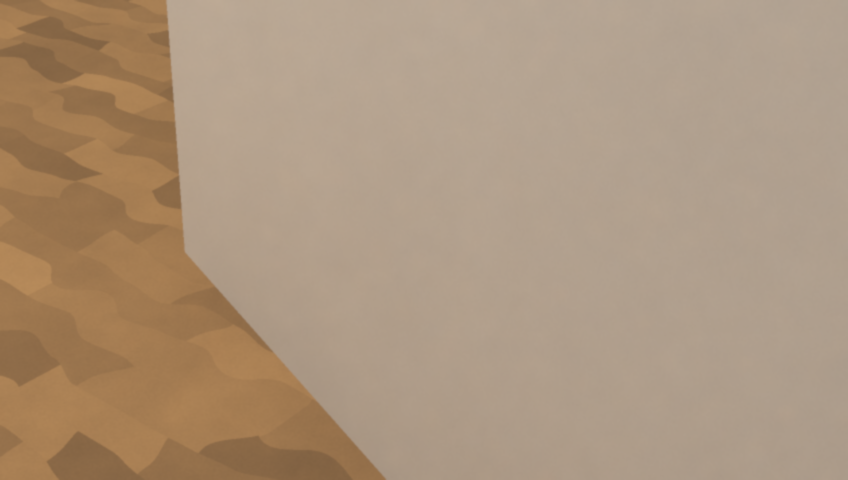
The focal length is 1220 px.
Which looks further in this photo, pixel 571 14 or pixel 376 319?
pixel 376 319

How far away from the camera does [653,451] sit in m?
0.25

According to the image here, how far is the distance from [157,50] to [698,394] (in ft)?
1.57

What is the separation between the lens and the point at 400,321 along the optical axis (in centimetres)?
32.8

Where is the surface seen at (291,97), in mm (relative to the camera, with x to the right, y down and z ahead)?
(-38, -41, 352)

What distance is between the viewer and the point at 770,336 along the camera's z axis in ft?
0.69

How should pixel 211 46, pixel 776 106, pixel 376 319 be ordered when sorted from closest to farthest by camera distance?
pixel 776 106 < pixel 376 319 < pixel 211 46

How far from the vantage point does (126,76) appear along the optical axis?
617mm

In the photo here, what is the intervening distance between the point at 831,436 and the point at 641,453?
5.3 centimetres

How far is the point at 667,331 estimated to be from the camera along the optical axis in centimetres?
23.3

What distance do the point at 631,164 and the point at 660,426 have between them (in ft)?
0.17

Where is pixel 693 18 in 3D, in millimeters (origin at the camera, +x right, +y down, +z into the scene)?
(46, -37, 206)

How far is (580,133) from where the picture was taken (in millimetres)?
241

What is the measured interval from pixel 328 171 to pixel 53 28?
0.39 meters

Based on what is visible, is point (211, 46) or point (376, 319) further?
point (211, 46)

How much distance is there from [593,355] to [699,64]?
7.3 cm

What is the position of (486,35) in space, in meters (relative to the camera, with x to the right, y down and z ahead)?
(0.013, -0.044, 0.260)

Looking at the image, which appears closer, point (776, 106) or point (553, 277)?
point (776, 106)

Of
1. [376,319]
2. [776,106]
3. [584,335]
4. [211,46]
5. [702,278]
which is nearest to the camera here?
[776,106]

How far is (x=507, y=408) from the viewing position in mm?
291

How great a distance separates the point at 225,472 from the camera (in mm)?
361

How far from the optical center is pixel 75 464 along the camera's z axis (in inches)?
14.25

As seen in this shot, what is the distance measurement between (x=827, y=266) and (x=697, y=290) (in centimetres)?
3.2
